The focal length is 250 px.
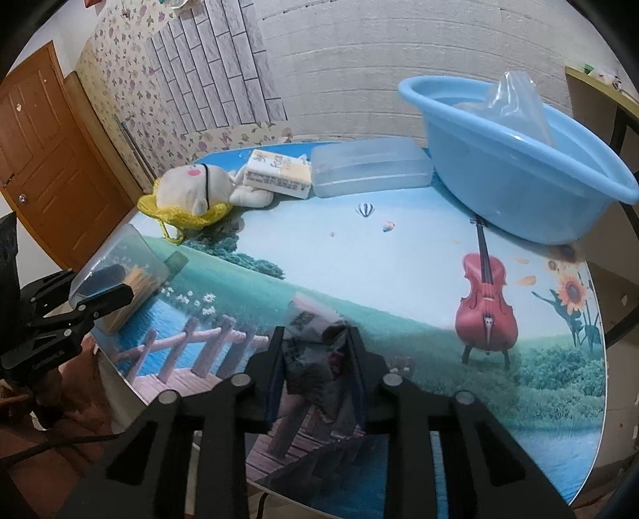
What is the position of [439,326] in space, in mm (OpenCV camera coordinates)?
(72, 34, 127)

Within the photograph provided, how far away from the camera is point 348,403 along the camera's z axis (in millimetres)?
111

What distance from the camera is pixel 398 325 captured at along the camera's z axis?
13.4 centimetres

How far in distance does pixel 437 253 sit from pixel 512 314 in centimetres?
7.0

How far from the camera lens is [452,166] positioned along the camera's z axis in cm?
15.6

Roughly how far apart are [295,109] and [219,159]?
19.57 inches

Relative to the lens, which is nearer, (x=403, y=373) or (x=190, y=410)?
(x=190, y=410)

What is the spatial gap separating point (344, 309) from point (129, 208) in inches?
90.41

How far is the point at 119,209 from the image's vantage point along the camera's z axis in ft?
5.09

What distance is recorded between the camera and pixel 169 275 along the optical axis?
200 millimetres

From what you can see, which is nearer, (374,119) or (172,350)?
(172,350)

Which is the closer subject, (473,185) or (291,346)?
(291,346)

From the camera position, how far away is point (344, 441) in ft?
0.33

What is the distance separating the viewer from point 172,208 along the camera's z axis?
17.5 centimetres

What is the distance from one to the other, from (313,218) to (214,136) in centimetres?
102.0

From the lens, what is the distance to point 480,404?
59mm

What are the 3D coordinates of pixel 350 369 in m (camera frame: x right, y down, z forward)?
(0.014, 0.042, 0.096)

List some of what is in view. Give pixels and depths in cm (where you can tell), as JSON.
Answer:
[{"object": "yellow knit", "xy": [185, 216], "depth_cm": 17.6}, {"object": "crumpled printed packet", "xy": [307, 323], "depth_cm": 11.2}, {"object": "small carton", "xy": [279, 175], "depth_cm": 20.8}, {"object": "blue basin", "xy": [499, 187], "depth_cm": 12.4}, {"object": "clear plastic bag", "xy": [515, 95]}, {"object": "clear lidded box", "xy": [368, 168]}]
